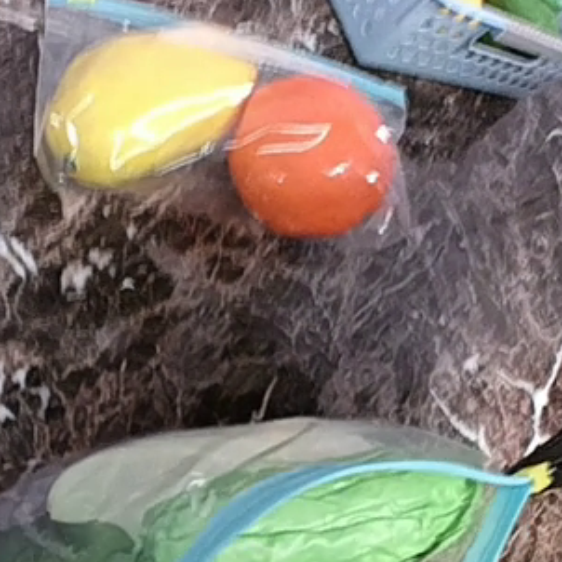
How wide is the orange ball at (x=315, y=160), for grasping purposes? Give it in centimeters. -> About 6.9 cm, judging by the image.
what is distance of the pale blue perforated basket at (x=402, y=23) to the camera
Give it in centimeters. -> Roughly 32.8 cm from the viewpoint.
